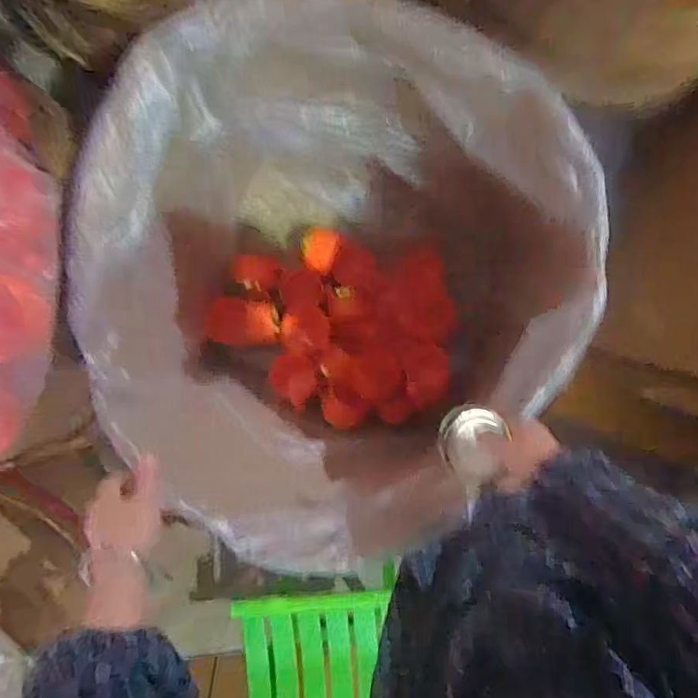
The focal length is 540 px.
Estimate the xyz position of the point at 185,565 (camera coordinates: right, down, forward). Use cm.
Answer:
(-36.2, 50.0, 129.7)

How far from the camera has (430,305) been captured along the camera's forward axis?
3.634 feet

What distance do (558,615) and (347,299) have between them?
76.4cm

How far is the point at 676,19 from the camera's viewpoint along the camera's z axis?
2.337 ft

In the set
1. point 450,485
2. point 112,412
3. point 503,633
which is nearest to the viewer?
point 503,633

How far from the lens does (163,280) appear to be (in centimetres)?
90.5

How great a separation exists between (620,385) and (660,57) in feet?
2.715

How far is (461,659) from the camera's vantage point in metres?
0.511

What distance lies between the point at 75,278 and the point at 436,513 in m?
0.540

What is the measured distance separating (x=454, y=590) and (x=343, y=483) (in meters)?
0.313

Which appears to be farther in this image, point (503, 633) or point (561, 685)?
point (503, 633)

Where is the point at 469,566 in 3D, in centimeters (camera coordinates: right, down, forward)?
(15.4, 27.3, 65.4)

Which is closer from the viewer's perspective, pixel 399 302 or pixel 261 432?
pixel 261 432

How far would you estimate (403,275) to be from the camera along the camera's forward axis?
3.692 ft

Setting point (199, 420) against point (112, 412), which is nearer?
point (112, 412)

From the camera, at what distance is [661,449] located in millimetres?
1281

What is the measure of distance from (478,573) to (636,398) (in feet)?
3.010

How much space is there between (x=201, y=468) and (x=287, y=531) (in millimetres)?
144

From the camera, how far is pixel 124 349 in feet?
2.464

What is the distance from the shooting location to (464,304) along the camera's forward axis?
1.086 m

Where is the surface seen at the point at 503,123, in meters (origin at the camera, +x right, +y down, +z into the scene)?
(0.194, -0.277, 0.649)

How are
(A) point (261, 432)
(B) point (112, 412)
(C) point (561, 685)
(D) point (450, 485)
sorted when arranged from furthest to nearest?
(A) point (261, 432) > (D) point (450, 485) > (B) point (112, 412) > (C) point (561, 685)

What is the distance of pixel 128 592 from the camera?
513mm
